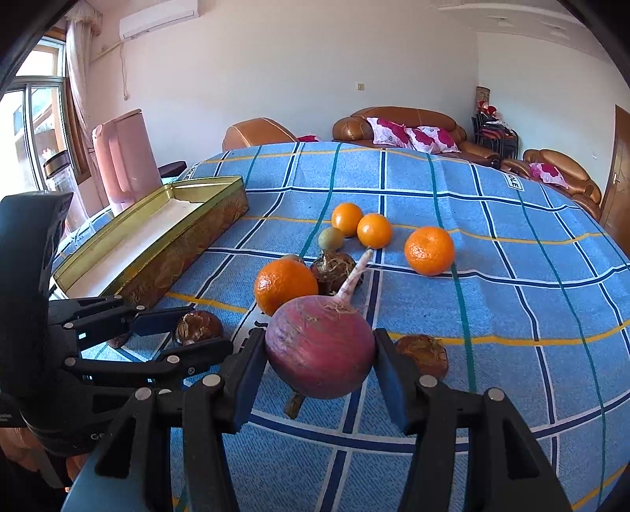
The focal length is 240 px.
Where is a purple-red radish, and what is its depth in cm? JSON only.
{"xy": [321, 347], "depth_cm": 9.0}
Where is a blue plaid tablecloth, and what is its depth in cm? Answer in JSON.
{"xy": [492, 276], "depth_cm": 20.2}
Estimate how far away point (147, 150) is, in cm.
36.6
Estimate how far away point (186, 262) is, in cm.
24.7
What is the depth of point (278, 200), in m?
0.362
